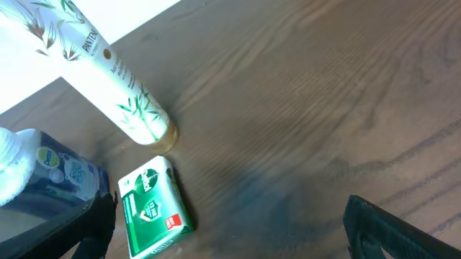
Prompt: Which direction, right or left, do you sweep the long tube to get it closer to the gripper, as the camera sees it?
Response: Right.

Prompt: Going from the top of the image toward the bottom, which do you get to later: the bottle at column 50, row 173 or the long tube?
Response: The bottle.

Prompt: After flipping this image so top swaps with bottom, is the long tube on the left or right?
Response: Left.

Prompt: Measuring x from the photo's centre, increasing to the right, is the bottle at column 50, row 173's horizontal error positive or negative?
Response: Negative.

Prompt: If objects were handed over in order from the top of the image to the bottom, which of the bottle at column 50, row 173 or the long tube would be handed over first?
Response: The long tube.

